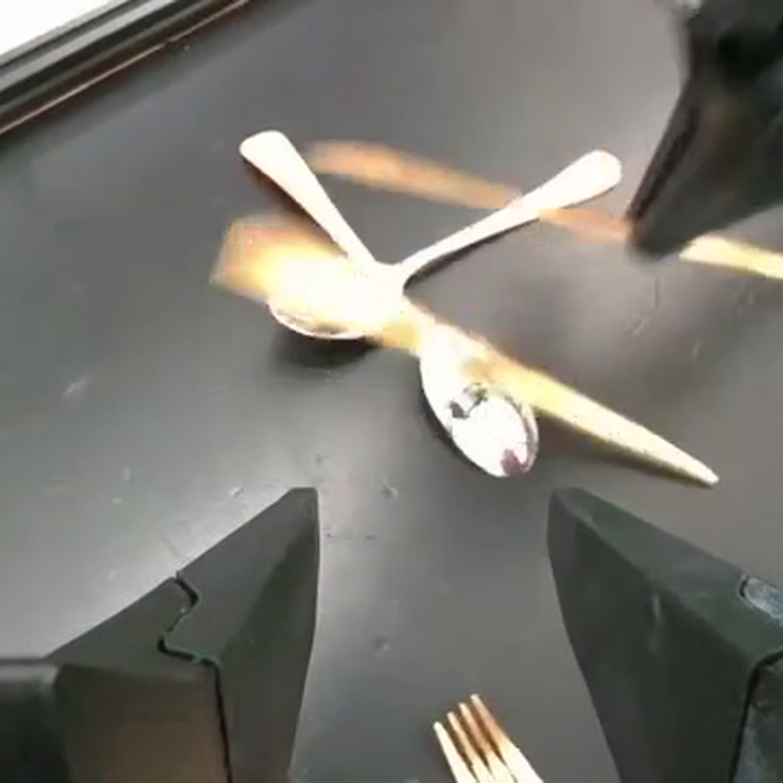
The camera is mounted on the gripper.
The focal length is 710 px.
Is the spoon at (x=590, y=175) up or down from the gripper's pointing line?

up

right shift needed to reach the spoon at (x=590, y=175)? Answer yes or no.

yes

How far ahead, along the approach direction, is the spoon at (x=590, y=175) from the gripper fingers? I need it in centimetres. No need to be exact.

28

